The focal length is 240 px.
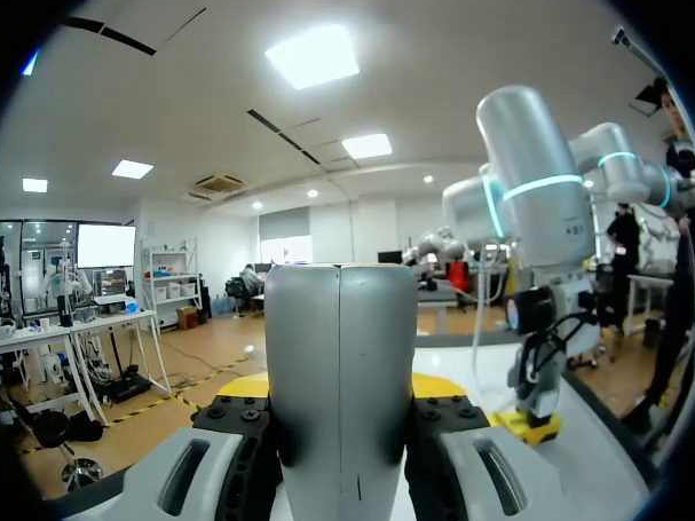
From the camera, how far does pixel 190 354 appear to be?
2398 millimetres

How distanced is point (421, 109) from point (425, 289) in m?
1.955

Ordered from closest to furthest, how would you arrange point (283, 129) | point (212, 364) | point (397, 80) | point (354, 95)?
point (397, 80) → point (354, 95) → point (212, 364) → point (283, 129)

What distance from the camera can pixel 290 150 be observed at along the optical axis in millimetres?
3085

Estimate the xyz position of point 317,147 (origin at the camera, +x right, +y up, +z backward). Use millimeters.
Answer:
(-406, 1569, -3077)

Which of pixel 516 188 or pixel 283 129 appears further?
pixel 283 129

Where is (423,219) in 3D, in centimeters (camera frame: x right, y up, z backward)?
(159.8, 88.2, -492.7)

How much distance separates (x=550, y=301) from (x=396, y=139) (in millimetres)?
3308

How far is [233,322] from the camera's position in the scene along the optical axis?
4.157 m

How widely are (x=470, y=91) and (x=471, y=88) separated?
41mm

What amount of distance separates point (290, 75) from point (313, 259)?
406.5 centimetres

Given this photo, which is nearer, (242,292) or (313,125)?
(313,125)

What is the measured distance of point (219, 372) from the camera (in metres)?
2.009

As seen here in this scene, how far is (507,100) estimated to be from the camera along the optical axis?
163mm

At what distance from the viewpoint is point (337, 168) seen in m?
3.918

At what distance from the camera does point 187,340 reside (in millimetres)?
2902

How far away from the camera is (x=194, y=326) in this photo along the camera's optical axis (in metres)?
3.734

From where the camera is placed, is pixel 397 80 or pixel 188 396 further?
pixel 397 80

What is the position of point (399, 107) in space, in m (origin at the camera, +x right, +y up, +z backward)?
(0.558, 1.674, -2.216)

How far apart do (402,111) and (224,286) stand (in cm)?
459.9

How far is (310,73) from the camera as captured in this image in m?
1.534

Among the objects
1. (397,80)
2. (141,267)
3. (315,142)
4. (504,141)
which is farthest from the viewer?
(141,267)

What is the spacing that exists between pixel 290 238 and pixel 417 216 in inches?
111.44
